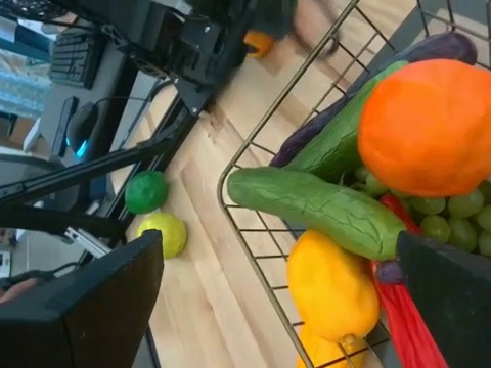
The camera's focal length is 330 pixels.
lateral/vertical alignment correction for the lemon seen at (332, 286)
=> right 37 mm and down 69 mm
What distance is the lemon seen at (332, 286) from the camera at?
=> 197 mm
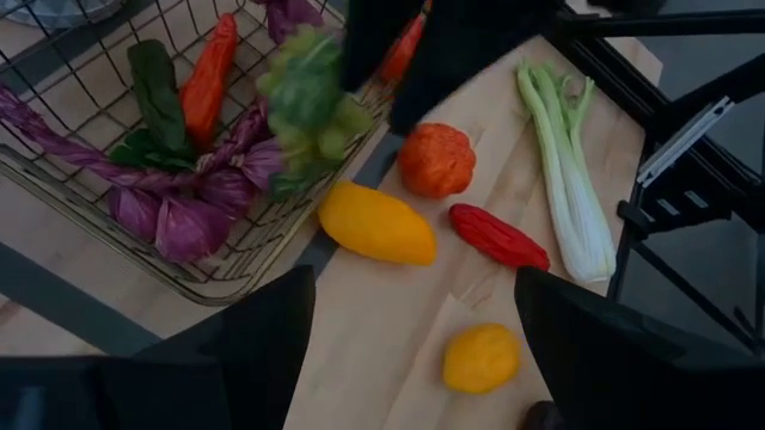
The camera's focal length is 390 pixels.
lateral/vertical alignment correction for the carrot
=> left 156 mm and up 59 mm
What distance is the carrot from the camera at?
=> 318 mm
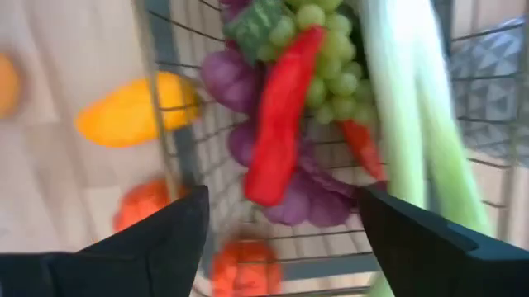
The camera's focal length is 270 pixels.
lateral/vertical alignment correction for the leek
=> right 80 mm and up 21 mm
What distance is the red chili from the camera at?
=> 171 mm
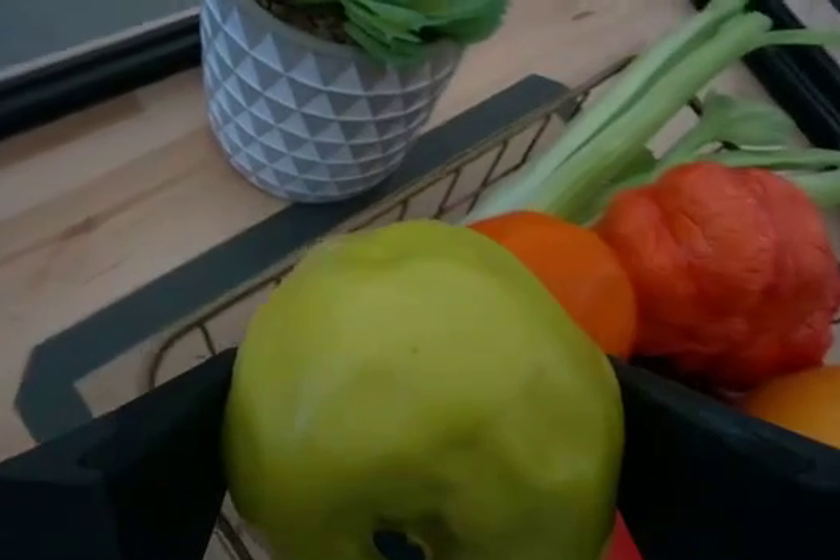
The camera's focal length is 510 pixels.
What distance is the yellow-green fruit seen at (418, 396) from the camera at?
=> 71 mm
